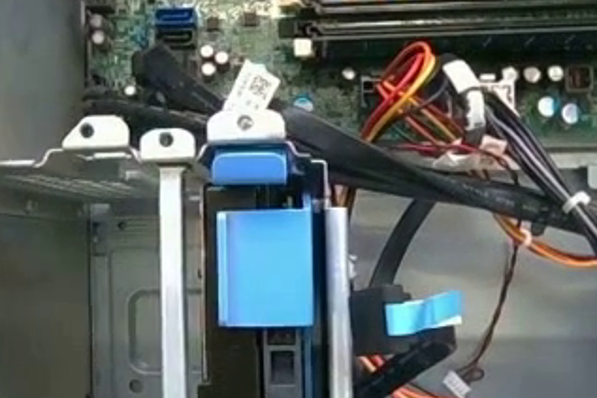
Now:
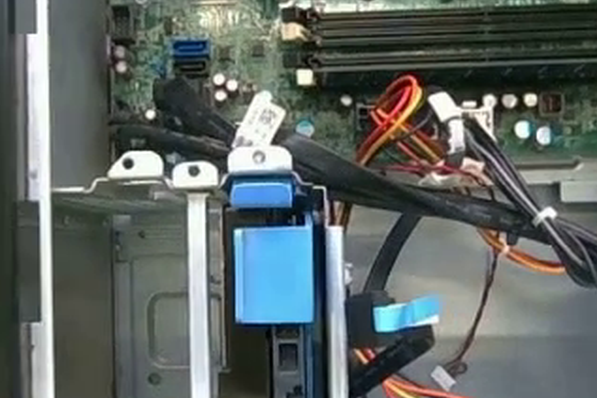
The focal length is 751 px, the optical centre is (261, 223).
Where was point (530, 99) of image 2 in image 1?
[555, 72]
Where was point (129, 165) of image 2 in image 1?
[88, 132]
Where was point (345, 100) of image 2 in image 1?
[348, 74]
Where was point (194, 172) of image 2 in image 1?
[167, 141]
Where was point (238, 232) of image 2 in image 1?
[221, 216]
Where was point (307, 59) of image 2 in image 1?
[305, 28]
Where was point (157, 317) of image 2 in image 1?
[138, 317]
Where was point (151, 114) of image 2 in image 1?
[131, 90]
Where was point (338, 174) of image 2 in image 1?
[340, 151]
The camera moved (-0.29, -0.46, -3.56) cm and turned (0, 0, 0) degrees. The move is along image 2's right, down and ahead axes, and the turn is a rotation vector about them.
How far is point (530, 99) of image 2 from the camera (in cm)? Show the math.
In image 1: (555, 72)
Lens distortion: small
Without the rotation = (555, 72) rotated by (0, 0, 0) degrees = (555, 72)
Disparity in y = 72 - 99 = -27 px
Pixels from centre = 72 - 223 = -151 px
Depth = (focal length * move down - pixels from centre * move ahead) / disparity = (751 * (-0.46) - (-151) * (-3.56)) / (-27) = (-345.46 - 537.56) / (-27) = -883.02 / (-27) = 32.7 cm
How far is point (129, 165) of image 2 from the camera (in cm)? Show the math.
In image 1: (88, 132)
Lens distortion: small
Without the rotation = (88, 132) rotated by (0, 0, 0) degrees = (88, 132)
Disparity in x = 88 - 129 = -41 px
Pixels from centre = 88 - 261 = -173 px
Depth = (focal length * move right - pixels from centre * move ahead) / disparity = (751 * (-0.29) - (-173) * (-3.56)) / (-41) = (-217.79 - 615.88) / (-41) = -833.67 / (-41) = 20.3 cm
